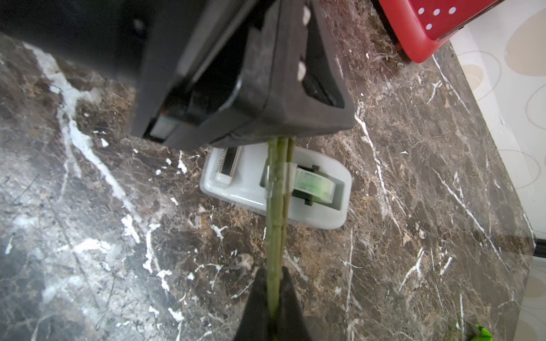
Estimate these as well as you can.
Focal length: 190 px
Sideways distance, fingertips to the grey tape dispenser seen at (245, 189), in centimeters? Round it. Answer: Left: 2 centimeters
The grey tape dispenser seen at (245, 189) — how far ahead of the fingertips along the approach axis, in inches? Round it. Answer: 2 inches
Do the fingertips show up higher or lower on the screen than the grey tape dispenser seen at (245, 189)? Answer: Lower
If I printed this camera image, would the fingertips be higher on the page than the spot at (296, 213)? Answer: No
